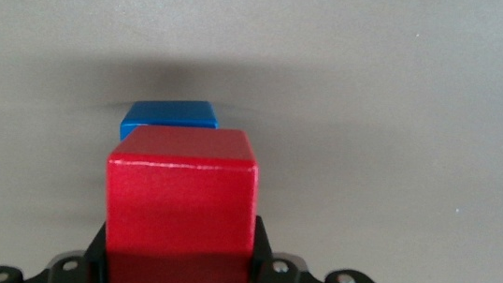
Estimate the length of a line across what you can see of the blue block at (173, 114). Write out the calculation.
Real size ~ 5.2 cm
Endpoints: (121, 121), (213, 110)
Size in pixels = sqrt((213 - 121)**2 + (121 - 110)**2) = 93 px
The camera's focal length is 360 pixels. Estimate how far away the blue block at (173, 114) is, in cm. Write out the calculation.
Depth = focal length * real size / size in pixels = 360 * 5.2 / 93 = 20.1 cm
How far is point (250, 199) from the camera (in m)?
0.122
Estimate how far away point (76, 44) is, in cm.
21.6
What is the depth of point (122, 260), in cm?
12.4
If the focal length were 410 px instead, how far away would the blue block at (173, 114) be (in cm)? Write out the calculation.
Depth = focal length * real size / size in pixels = 410 * 5.2 / 93 = 22.9 cm
